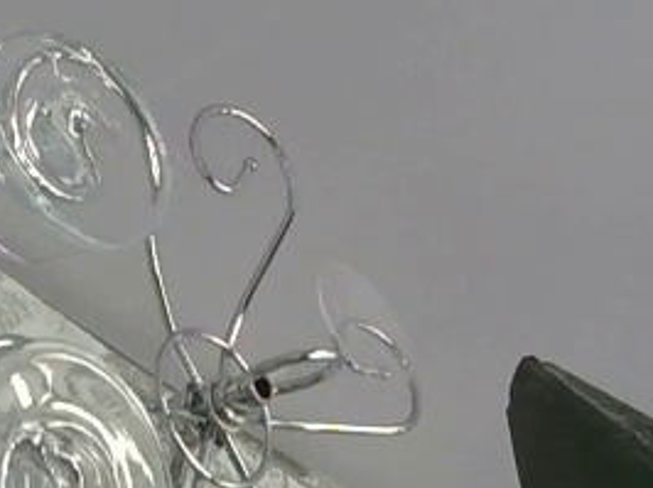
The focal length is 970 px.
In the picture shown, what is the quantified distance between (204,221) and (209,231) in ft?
0.033

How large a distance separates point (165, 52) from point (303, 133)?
10.7cm

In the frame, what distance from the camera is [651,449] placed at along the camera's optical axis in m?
0.107

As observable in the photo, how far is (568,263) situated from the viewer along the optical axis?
2.414ft

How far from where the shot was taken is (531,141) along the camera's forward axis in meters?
0.648

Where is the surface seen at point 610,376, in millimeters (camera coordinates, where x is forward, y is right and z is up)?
(840, 239, -113)

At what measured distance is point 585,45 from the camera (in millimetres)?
594

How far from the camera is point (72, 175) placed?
0.280m

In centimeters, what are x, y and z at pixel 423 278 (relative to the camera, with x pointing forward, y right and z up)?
(74.8, 7.3, -2.6)

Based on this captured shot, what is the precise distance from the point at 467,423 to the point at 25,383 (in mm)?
716

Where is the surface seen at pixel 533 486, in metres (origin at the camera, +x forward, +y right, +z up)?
(0.143, 0.030, -0.036)

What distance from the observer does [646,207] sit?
0.693 m

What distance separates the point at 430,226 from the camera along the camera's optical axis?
0.708 m

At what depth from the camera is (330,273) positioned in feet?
2.432

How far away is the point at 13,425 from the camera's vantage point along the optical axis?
215 mm
